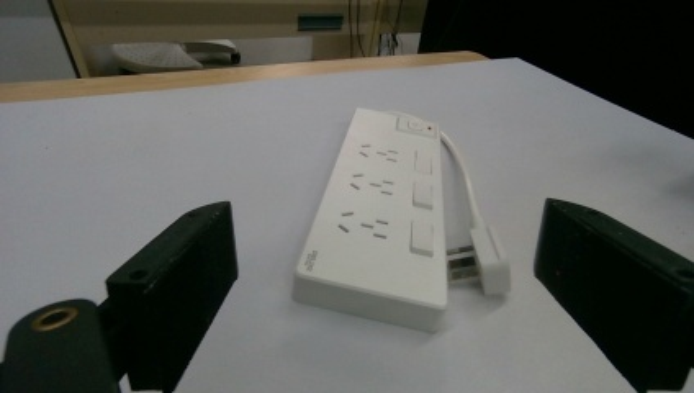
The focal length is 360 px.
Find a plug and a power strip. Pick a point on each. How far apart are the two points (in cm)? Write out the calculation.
Plug: at (490, 256), depth ≈ 21.1 cm
Power strip: at (372, 269), depth ≈ 20.2 cm
Offset in the image plane ≈ 7.1 cm
Depth offset = 21.1 - 20.2 = 0.9 cm
Straight-line distance = √(offset in the image plane² + depth offset²) = √(7.1² + 0.9²) = 7.2 cm
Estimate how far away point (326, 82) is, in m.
0.45
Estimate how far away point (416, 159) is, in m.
0.29
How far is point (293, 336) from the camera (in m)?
0.19
